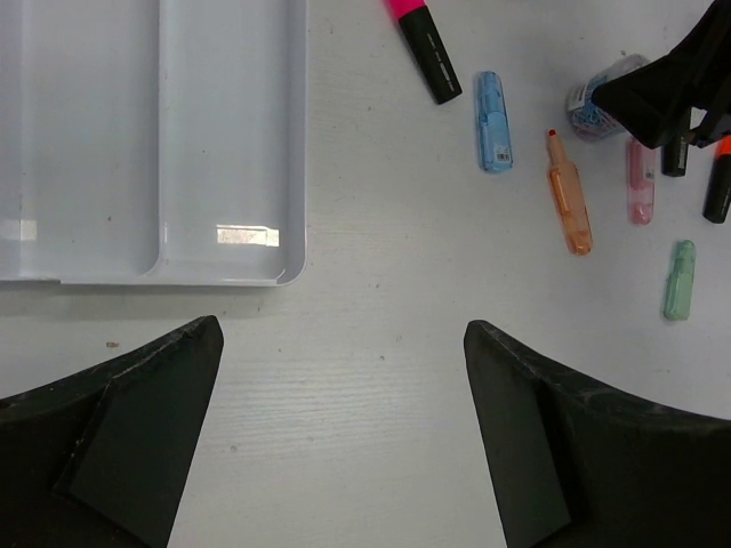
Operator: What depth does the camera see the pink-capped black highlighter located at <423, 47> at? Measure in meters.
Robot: 0.351
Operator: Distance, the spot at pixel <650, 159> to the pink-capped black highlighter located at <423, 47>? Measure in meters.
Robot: 0.264
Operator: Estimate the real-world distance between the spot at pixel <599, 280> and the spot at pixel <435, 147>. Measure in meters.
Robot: 0.210
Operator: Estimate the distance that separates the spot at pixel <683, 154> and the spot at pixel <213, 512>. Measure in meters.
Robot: 0.543
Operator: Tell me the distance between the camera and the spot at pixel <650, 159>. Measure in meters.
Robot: 0.441
